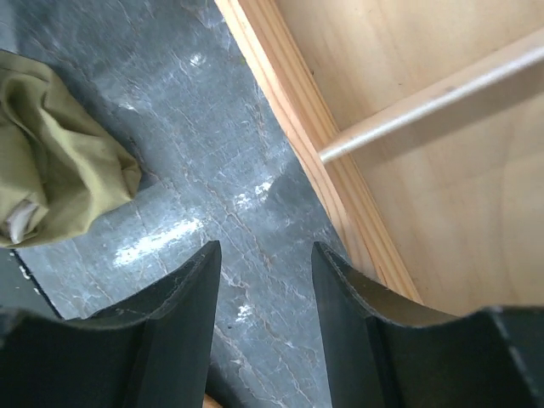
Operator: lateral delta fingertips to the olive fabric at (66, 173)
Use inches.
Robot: left 5 in
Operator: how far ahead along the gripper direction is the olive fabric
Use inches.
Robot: 3 in
